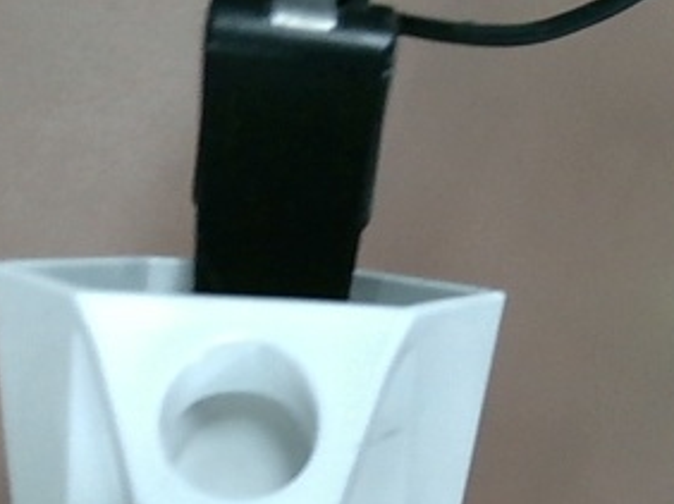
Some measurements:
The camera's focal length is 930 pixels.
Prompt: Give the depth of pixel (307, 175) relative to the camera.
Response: 208 mm

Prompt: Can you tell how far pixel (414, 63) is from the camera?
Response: 666 mm

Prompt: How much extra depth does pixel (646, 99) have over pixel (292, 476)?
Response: 535 mm

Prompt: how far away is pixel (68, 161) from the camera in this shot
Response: 586 mm

